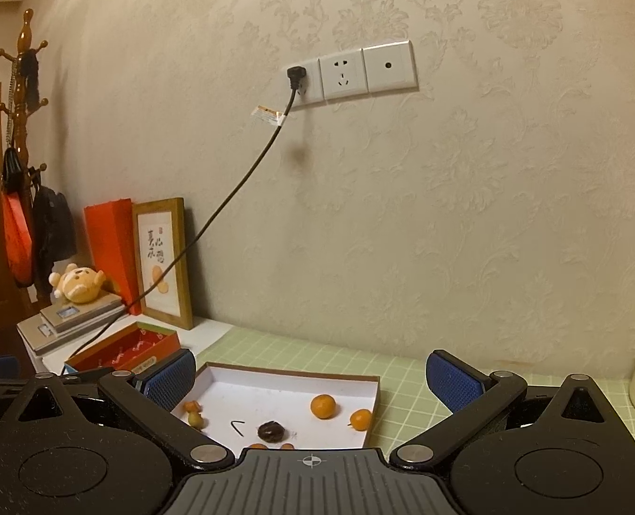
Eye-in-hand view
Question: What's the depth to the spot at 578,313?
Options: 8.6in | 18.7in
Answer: 18.7in

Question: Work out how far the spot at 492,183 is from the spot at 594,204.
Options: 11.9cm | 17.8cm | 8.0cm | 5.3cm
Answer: 17.8cm

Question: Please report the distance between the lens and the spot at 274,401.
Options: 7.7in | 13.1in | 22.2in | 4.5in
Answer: 22.2in

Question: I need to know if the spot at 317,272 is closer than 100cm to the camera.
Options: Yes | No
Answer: Yes

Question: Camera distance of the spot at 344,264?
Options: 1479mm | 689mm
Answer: 689mm

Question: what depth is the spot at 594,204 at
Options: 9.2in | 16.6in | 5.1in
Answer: 16.6in

